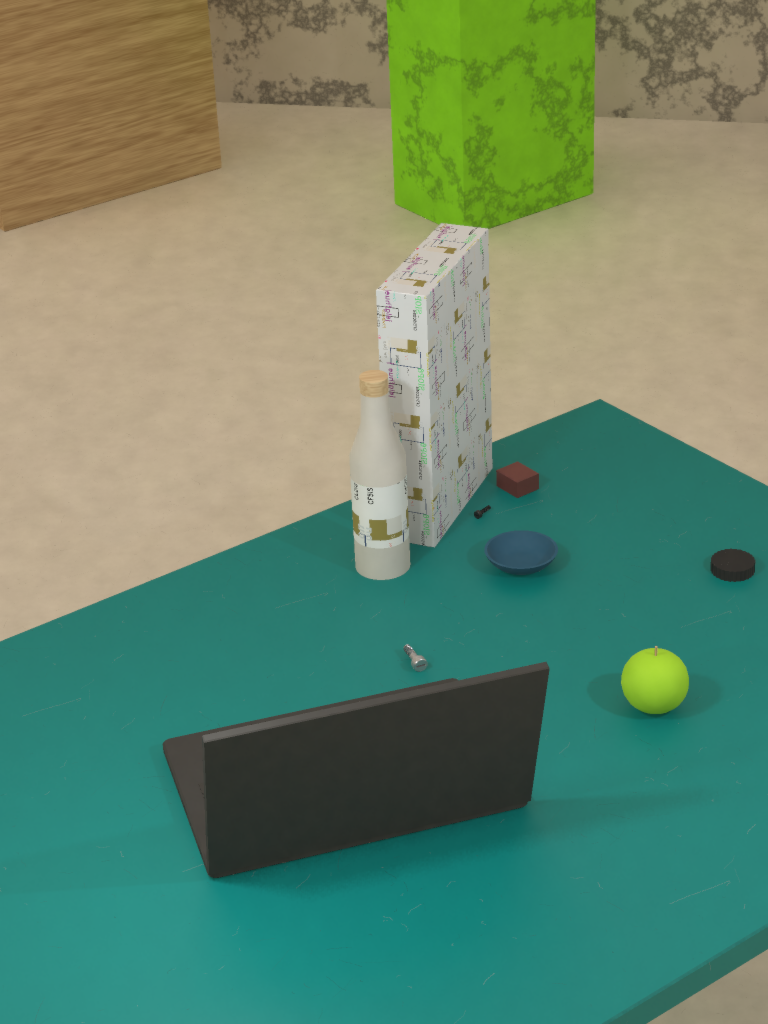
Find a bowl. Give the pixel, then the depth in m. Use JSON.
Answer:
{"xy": [521, 551], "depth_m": 2.259}

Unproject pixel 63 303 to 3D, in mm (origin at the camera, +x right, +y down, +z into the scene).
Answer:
(-704, -458, 4528)

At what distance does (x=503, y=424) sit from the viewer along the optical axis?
3.958m

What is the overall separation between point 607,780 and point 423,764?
0.214 m

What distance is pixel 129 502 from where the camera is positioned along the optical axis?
375.8 cm

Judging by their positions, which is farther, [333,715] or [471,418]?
[471,418]

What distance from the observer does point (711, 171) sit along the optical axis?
5.042 meters

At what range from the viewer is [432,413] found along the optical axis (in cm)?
220.2

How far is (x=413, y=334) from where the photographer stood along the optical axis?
215.5 cm

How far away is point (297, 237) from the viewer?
479.3 cm

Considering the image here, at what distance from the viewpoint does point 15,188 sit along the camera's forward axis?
15.956 feet

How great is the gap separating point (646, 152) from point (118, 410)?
1.759m

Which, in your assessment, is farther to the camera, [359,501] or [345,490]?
[345,490]

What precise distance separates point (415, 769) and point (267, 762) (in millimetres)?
144

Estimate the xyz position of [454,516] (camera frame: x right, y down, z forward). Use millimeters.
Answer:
(80, 5, 2327)

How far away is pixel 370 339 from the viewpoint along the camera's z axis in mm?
4306

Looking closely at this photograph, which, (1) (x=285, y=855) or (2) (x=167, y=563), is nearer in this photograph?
(1) (x=285, y=855)

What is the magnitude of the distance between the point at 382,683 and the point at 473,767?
0.265 metres

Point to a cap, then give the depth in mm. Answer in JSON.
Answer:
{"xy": [732, 565], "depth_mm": 2201}
